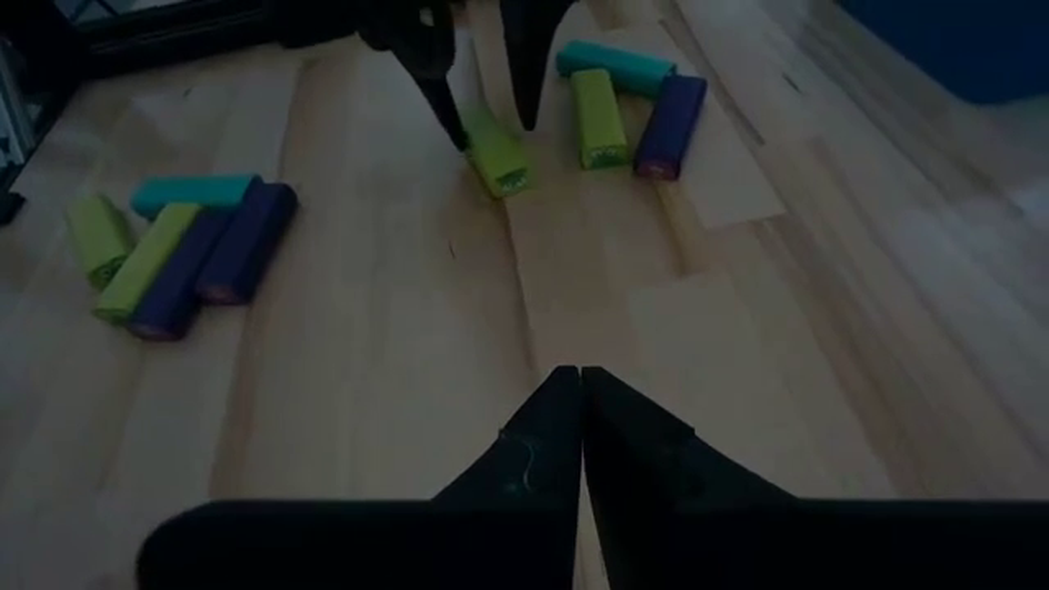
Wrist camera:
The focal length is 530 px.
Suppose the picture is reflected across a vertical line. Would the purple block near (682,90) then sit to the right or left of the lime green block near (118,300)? left
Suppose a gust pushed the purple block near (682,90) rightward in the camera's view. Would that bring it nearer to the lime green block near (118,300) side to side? no
